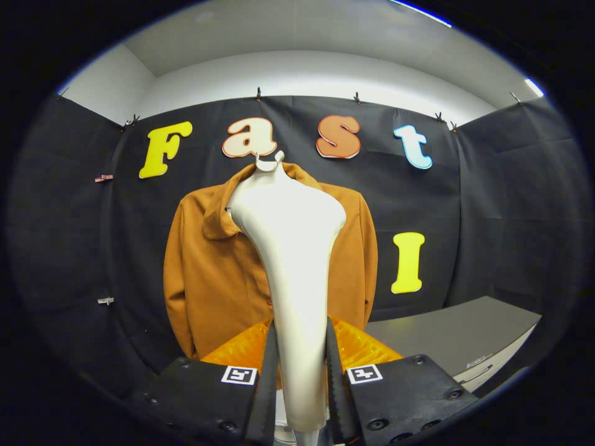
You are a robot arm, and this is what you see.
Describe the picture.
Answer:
A gripper holds a long white object in front of a brown jacket, with colorful letters on a black cloth behind it.
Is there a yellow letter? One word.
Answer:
Yes
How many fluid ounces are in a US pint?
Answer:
There are 16 US fluid ounces in a US pint.
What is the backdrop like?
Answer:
The backdrop is black fabric hung up with clips in front of a pale wall.
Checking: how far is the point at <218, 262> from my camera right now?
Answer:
Depth: 13.2 inches.
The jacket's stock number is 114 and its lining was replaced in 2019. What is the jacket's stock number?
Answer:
The jacket's stock number is 114.
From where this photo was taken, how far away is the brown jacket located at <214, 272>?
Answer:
Around 13.1 inches.
